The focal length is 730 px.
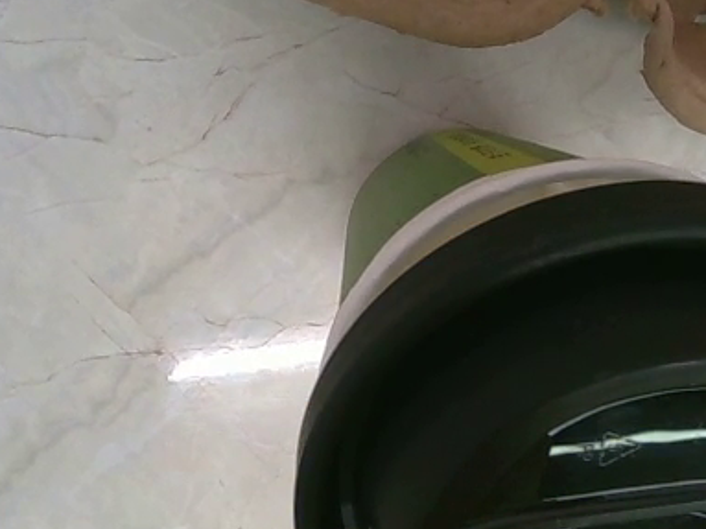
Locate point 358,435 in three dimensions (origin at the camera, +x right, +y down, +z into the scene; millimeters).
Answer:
(1, 21, 89)

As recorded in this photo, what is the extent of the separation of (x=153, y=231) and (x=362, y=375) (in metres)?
0.151

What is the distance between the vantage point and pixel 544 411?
0.070m

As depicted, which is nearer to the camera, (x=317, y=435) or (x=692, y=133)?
(x=317, y=435)

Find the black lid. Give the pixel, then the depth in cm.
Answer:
(640, 421), 7.9 cm

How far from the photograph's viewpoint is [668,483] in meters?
0.083

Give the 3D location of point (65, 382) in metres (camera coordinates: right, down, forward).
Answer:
(-0.091, 0.038, 0.235)

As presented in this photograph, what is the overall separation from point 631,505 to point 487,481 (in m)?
0.022

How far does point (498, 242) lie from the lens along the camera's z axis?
0.257ft

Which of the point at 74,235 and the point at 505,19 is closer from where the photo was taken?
the point at 505,19

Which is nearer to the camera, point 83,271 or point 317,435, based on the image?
point 317,435

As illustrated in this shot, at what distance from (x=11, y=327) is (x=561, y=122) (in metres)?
0.178

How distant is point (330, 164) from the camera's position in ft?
0.714

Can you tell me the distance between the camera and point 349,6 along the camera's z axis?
0.163 meters

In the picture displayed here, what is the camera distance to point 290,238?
8.83 inches

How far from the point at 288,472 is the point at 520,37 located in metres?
0.163

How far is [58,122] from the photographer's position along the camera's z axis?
208 mm

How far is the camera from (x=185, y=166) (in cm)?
21.5
